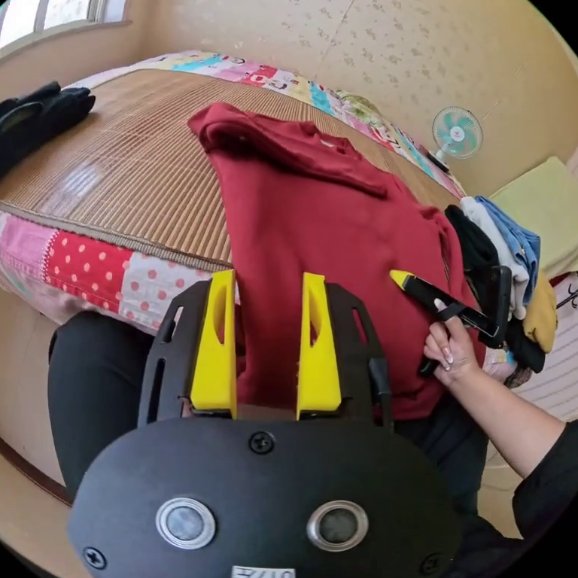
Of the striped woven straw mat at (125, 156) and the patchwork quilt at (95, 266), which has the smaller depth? The patchwork quilt
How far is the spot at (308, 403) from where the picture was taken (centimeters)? 6.5 cm
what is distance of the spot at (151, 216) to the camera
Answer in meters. 0.187 m
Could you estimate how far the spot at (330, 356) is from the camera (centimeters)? 7.9 cm
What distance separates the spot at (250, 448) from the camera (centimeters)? 4.6 cm
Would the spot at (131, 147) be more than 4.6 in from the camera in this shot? Yep
